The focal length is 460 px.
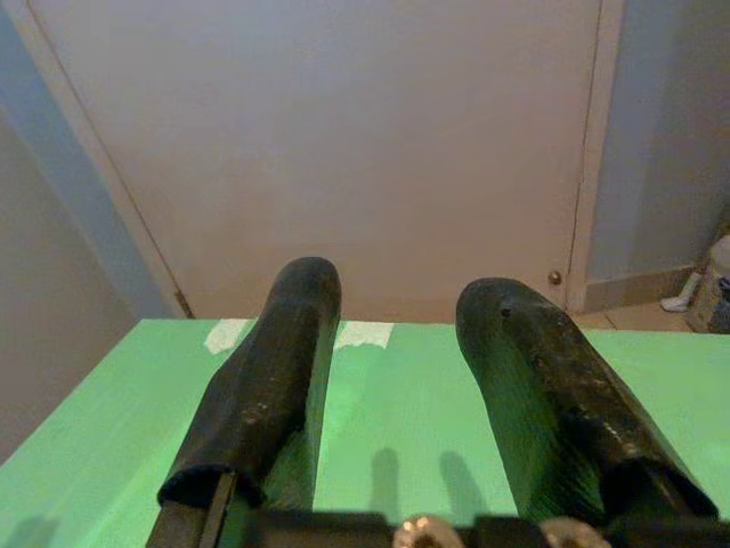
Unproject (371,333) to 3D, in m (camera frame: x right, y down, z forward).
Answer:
(0.005, 0.059, 0.416)

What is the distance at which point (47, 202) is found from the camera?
0.855 metres

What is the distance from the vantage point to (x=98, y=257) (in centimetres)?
94.0

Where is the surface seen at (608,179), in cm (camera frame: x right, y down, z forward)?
(47.1, -17.0, 89.7)

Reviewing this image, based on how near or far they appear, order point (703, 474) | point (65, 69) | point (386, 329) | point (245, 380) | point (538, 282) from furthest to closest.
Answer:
point (538, 282) > point (65, 69) > point (386, 329) > point (703, 474) > point (245, 380)

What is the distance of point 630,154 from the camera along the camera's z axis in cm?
87.2

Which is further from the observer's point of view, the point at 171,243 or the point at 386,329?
the point at 171,243

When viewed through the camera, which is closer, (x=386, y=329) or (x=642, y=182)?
(x=386, y=329)

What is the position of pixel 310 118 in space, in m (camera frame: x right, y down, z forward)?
(-0.096, -0.261, 0.812)

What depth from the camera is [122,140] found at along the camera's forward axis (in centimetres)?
83.0

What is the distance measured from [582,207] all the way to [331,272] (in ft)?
3.077

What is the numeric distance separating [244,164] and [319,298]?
822 millimetres

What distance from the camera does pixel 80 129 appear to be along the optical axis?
0.812 meters

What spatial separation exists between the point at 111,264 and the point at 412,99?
68.4cm

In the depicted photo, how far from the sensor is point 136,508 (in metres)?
0.304

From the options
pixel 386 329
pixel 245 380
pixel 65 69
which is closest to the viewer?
pixel 245 380

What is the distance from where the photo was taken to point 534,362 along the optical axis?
67 mm

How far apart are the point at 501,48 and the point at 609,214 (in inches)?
16.08

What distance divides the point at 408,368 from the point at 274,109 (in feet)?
1.932

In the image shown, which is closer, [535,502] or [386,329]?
[535,502]

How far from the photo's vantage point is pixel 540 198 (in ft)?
2.986

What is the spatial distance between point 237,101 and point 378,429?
65.6cm

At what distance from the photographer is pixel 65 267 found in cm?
86.3
